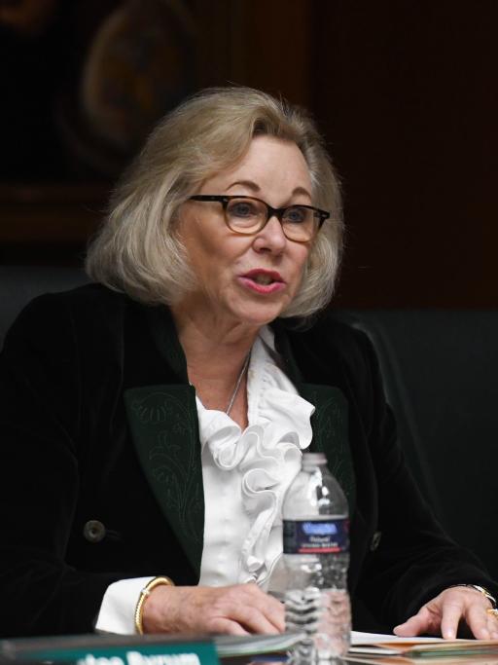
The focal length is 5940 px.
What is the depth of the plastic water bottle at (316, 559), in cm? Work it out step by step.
Endpoints: (314, 452), (318, 664)
True size ≈ 22.3 cm
Apparent size = √((318 − 314)² + (664 − 452)²) = 212 px
Distance = focal length × true size ÷ apparent size = 5940 × 22.3 ÷ 212 = 624.8 cm
